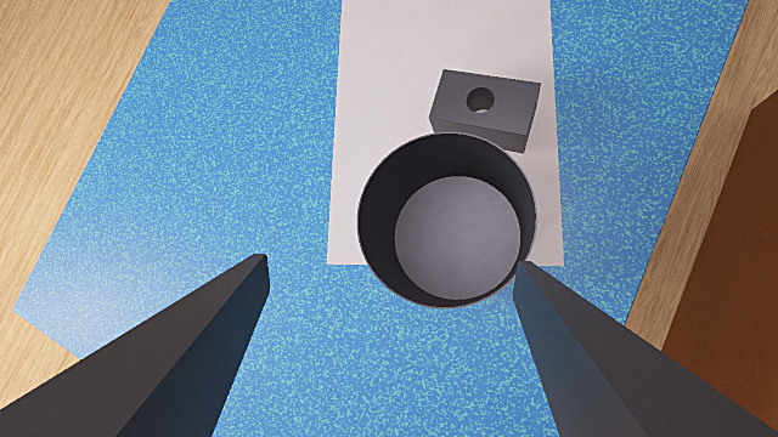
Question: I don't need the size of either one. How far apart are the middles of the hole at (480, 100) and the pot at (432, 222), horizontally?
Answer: 17.8 cm

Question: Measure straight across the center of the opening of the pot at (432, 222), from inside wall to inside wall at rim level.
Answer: 19.5 cm

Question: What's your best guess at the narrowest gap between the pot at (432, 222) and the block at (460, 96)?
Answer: 4.6 cm

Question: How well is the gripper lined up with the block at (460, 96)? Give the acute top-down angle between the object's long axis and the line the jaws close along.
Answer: 16°

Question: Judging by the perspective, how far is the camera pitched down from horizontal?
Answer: 71°

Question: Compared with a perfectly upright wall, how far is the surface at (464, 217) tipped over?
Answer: 90°

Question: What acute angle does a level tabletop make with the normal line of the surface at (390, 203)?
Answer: 4°

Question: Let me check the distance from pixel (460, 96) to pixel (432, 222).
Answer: 17.8 cm

